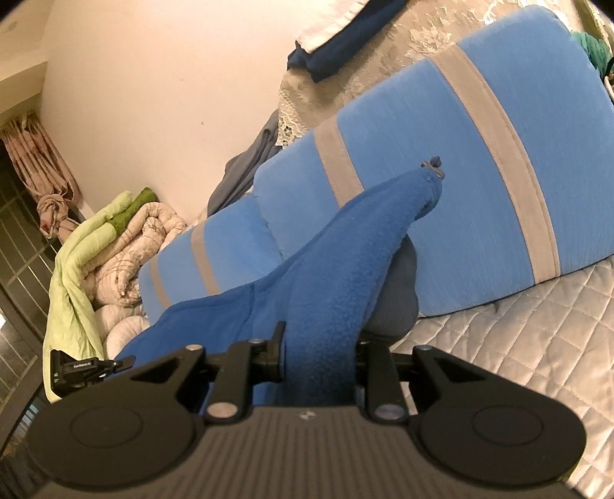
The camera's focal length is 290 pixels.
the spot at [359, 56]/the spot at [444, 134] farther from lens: spot at [359, 56]
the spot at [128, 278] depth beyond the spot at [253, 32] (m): 0.271
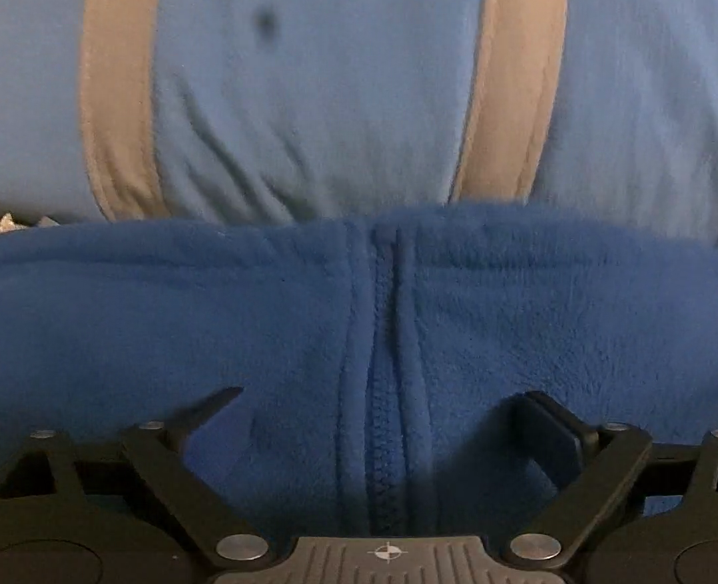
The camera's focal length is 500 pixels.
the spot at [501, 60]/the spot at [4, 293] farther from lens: spot at [501, 60]
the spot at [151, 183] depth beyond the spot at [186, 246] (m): 0.066
